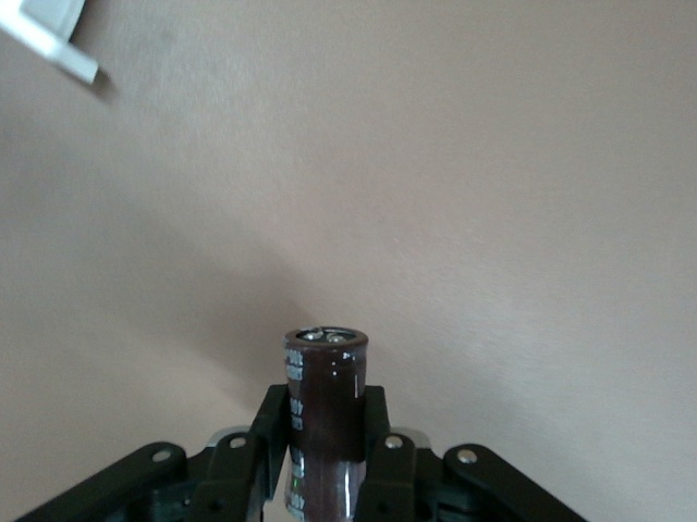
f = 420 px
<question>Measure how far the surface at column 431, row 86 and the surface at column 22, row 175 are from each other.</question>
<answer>approximately 179mm</answer>
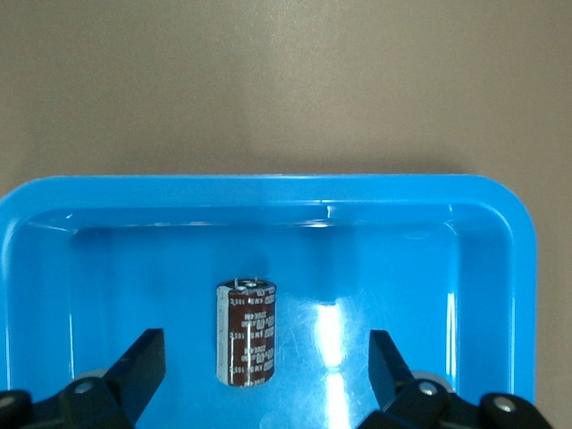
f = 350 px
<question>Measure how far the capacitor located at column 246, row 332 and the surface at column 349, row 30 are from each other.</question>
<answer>approximately 170mm</answer>
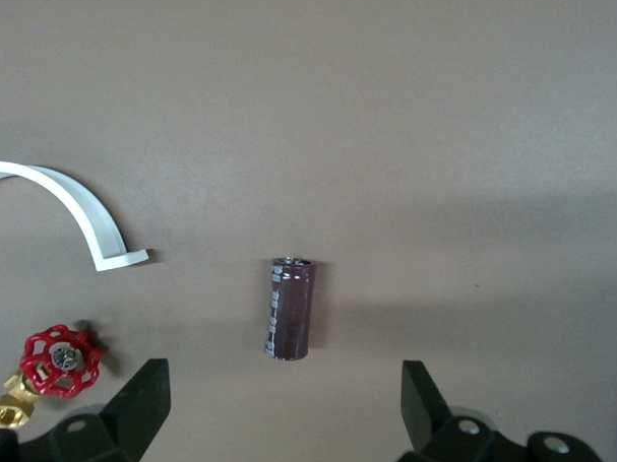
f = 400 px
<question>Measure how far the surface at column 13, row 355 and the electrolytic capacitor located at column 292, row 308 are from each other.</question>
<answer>approximately 229mm</answer>
